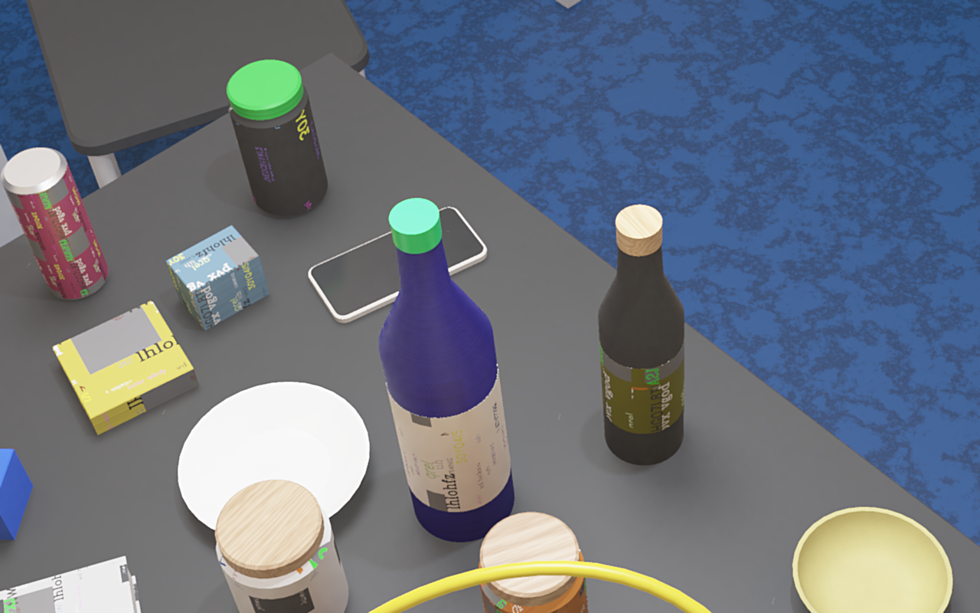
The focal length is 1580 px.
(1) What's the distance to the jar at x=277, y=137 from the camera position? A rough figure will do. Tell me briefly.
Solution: Looks like 1.3 m.
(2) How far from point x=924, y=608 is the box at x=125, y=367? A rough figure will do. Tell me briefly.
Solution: Around 0.6 m.
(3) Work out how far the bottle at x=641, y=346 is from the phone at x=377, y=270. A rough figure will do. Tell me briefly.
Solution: I'd say 0.3 m.
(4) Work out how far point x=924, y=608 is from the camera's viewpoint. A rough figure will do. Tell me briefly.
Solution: Roughly 1.1 m from the viewpoint.
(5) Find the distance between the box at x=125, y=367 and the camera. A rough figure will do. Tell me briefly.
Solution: Somewhere near 1.3 m.
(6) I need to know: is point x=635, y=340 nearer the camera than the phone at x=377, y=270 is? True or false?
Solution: True.
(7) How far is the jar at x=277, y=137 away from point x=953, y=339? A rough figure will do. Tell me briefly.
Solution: Approximately 1.4 m.
